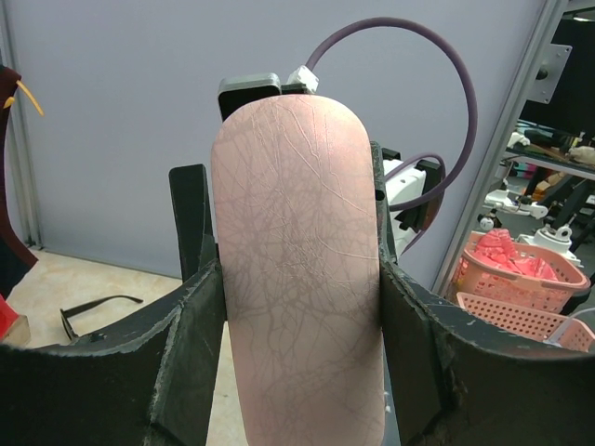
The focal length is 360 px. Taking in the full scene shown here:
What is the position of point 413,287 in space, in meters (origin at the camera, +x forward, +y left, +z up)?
(0.111, -0.034, -0.020)

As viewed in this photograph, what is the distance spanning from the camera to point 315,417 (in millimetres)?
136

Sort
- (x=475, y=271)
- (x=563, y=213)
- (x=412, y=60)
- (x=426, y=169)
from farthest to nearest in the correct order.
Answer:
(x=563, y=213) → (x=475, y=271) → (x=412, y=60) → (x=426, y=169)

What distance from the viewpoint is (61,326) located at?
2.198 ft

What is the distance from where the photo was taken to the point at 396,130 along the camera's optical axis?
29.83 inches

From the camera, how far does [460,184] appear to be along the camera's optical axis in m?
0.789

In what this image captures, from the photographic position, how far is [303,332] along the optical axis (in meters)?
0.133

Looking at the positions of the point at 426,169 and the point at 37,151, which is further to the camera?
the point at 37,151

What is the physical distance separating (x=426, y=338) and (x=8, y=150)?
1026 millimetres

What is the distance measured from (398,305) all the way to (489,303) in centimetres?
85.2

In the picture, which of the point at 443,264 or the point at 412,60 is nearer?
the point at 412,60

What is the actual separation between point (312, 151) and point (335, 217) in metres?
0.024

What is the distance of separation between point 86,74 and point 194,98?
9.24 inches

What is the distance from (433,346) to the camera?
0.083m

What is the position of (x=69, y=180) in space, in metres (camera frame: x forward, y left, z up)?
(0.864, 0.560, 0.103)

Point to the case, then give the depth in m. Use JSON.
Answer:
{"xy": [297, 270], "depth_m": 0.129}

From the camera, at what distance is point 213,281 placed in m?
0.124

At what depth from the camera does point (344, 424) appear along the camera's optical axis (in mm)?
139
